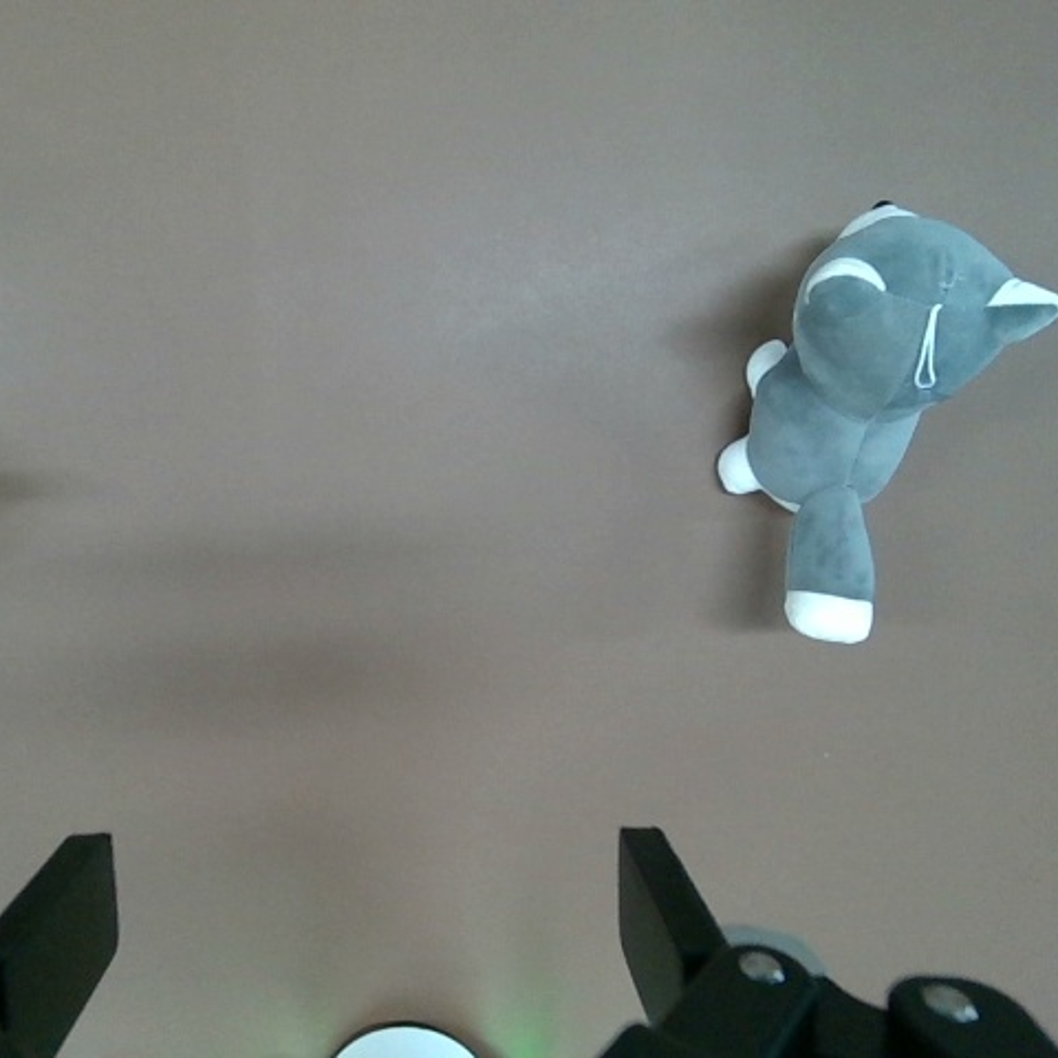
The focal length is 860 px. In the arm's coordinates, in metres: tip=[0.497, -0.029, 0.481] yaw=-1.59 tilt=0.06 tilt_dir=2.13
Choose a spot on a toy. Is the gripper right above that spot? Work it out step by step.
Toy: pixel (907, 307)
Going straight down, the gripper lands at: (433, 517)
Gap right in the image ≈ 0.266 m
Gap up in the image ≈ 0.132 m
Image right, in the arm's axes = (cos(yaw), sin(yaw)) = (cos(-1.59), sin(-1.59)) = (-0.019, -1.000)
Image up, in the arm's axes = (-sin(yaw), cos(yaw)) = (1.000, -0.019)
Move = gap right × image right + gap up × image up = 0.266 × (-0.019, -1.000) + 0.132 × (1.000, -0.019) = (0.127, -0.269) m
New position = tip + move = (0.497, -0.029) + (0.127, -0.269) = (0.624, -0.298) m
Length of the move = √(0.127² + (-0.269)²) = 0.297 m
Lined up (within 0.02 m)? 0.297 ≥ 0.02, so no
